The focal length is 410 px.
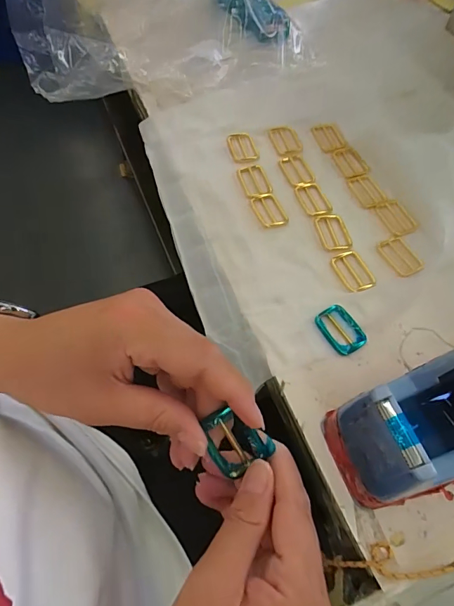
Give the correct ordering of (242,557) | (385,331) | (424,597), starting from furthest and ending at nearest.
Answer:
1. (385,331)
2. (424,597)
3. (242,557)

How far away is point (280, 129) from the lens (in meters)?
0.495

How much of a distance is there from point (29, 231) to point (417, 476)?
8.560 ft

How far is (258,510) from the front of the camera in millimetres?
233

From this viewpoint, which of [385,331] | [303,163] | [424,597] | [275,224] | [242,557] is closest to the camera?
[242,557]

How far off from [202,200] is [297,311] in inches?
6.28

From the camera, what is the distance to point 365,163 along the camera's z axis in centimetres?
46.4

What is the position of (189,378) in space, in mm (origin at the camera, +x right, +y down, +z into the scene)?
(-21, 43, 238)

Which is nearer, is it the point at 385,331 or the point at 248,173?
the point at 385,331

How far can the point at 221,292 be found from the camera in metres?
0.399

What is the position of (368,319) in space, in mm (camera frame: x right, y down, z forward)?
(129, 15, 376)

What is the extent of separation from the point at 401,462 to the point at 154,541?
0.756 ft

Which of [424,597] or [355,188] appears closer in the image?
[424,597]

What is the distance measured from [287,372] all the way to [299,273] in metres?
0.100

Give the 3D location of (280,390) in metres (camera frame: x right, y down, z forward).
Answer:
(0.045, 0.073, 0.351)

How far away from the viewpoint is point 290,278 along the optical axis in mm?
397

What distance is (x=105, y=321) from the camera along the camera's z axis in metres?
0.227

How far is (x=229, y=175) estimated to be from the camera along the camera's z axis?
1.497ft

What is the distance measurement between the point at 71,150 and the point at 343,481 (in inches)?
86.61

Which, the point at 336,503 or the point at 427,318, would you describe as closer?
the point at 336,503

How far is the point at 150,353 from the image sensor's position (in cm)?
22.3

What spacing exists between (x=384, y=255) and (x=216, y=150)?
222 millimetres

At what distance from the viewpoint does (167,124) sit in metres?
0.491
